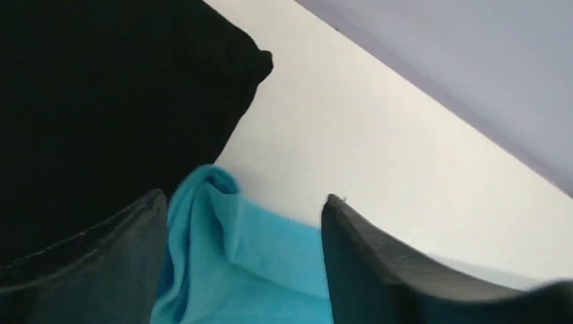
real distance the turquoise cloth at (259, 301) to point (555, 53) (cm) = 22.6
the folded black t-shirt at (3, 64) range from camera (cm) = 15.4
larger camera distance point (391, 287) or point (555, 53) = point (555, 53)
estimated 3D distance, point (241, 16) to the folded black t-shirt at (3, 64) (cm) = 13.5
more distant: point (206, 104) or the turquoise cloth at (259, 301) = turquoise cloth at (259, 301)
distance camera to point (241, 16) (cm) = 24.6
